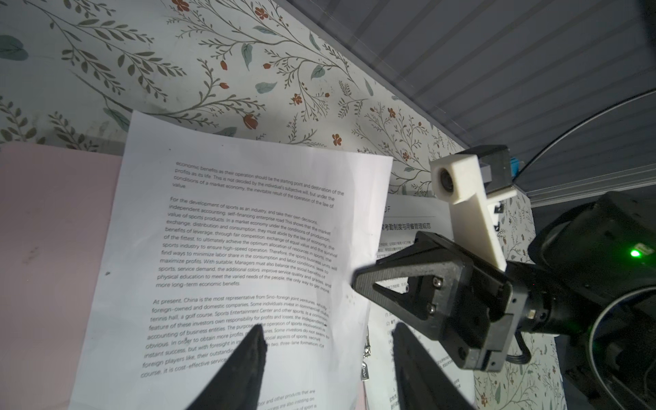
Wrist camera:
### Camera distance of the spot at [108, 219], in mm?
roughly 172mm

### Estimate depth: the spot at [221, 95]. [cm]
roughly 24.1cm

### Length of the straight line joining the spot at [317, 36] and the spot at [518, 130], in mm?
roughly 487mm

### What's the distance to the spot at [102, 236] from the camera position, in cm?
roughly 16.9cm

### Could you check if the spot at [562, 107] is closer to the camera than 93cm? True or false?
true

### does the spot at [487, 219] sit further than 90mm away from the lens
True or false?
true

